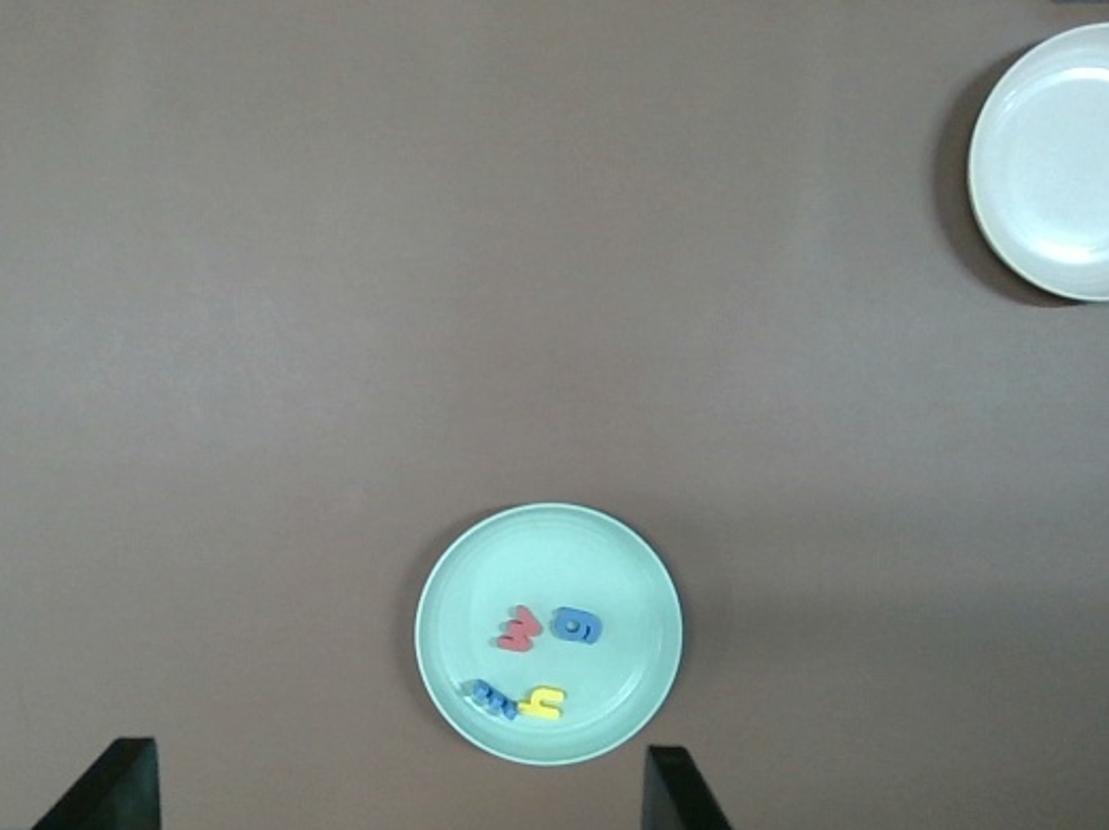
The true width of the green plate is 0.196 m.
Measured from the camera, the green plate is 0.629 m away.
